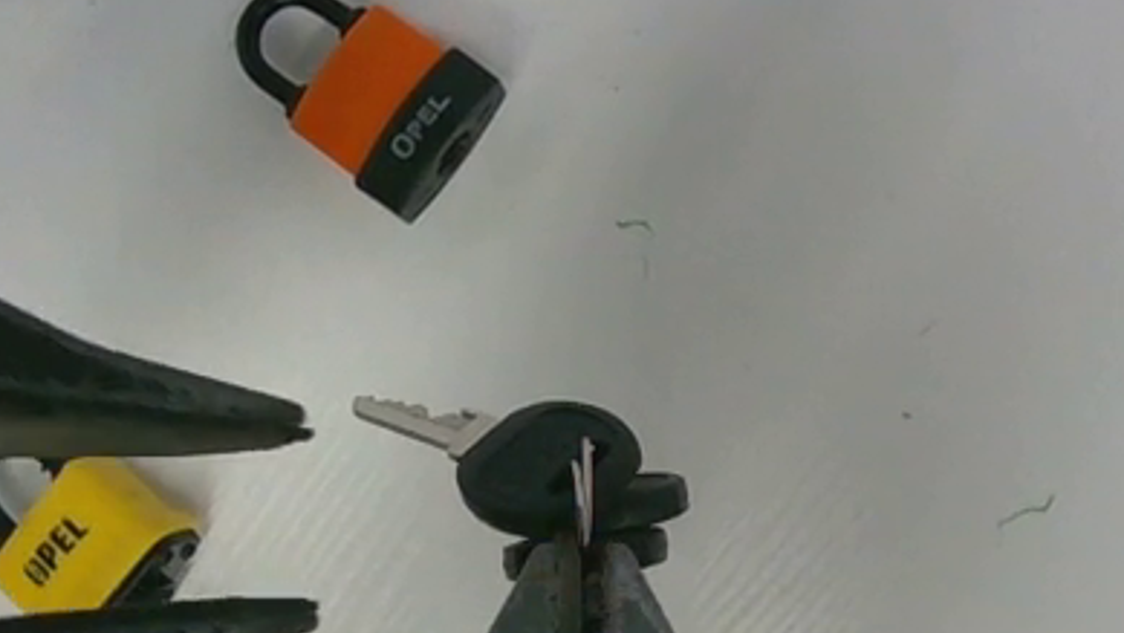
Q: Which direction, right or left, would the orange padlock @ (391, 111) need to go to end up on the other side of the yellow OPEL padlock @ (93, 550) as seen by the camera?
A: Left.
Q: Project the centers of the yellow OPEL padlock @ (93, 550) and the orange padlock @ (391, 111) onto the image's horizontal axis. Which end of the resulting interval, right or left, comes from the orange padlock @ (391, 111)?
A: Right.
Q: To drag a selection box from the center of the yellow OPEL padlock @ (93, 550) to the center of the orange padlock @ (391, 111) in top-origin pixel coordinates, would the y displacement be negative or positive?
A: Negative.
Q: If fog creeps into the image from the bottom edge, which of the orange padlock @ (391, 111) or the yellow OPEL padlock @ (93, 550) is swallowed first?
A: The yellow OPEL padlock.
